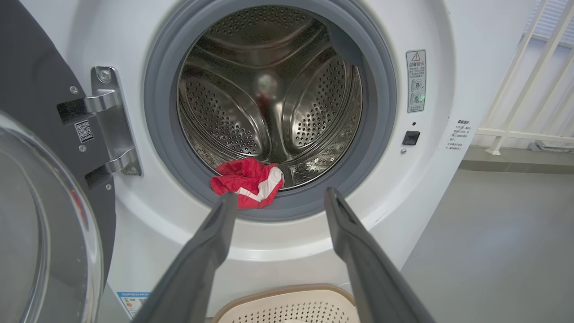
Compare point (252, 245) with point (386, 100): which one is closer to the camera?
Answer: point (386, 100)
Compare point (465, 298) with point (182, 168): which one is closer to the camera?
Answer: point (182, 168)
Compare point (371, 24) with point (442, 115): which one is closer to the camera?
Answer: point (371, 24)
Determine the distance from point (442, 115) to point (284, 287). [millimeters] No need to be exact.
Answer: 394 mm
